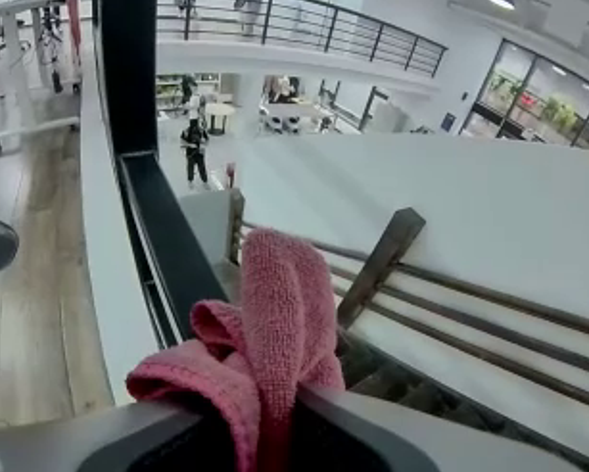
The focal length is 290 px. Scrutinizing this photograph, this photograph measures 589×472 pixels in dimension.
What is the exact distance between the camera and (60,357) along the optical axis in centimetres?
51.5

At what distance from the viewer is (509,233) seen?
1.104 m

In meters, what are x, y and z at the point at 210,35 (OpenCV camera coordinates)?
(-1.129, -2.820, 3.496)

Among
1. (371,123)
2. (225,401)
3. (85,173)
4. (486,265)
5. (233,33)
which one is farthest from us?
(371,123)

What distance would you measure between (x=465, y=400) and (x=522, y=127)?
6.074 m

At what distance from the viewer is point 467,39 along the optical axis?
5082mm

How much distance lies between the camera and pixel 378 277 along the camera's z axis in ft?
5.540

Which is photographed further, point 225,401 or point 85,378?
point 85,378

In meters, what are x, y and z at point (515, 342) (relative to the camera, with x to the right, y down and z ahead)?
(0.996, 0.463, 1.090)

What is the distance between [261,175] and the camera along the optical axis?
9.090 ft

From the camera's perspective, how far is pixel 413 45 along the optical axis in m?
4.867

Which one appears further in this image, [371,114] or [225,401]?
[371,114]

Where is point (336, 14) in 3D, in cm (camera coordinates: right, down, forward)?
(70.7, -345.4, 391.2)

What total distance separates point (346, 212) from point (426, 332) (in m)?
0.903

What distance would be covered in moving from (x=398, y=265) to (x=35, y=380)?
1652 millimetres

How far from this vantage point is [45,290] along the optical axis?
0.622 m

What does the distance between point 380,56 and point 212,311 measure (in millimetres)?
6269

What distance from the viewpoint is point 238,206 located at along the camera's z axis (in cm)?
324.8

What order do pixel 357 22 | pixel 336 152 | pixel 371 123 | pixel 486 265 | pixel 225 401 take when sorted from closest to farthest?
pixel 225 401, pixel 486 265, pixel 336 152, pixel 357 22, pixel 371 123

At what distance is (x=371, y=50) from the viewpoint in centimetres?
484.6

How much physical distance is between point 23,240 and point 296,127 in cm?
509.1

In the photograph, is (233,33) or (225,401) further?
(233,33)

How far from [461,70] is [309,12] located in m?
3.740
